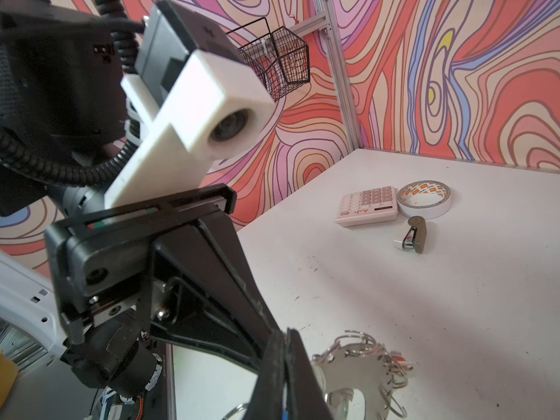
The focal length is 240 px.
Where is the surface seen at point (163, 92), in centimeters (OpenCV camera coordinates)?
(-4.4, -4.2, 9.0)

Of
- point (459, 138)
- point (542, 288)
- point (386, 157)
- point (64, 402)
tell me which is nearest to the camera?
point (542, 288)

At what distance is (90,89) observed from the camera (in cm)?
12.9

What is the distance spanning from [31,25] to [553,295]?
49.1cm

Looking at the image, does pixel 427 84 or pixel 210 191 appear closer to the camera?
pixel 210 191

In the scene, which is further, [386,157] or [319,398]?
[386,157]

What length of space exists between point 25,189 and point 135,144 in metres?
0.114

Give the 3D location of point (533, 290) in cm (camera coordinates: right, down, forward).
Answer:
(30.7, 9.1, 28.3)

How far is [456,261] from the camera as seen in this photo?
1.146ft

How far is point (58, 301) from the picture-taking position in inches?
4.33

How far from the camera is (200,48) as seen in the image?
0.077 m

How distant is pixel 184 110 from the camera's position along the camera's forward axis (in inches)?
3.24

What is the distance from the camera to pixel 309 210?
0.623m

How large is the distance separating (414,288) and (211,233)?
335 mm

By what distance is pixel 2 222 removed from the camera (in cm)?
50.0

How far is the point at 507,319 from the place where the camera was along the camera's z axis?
271 mm

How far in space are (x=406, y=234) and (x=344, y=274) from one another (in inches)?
4.83

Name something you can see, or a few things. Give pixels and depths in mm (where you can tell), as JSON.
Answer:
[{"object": "pink calculator", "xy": [366, 205], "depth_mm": 497}, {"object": "tape roll", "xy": [425, 198], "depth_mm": 454}, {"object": "flat grey disc", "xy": [355, 366]}]
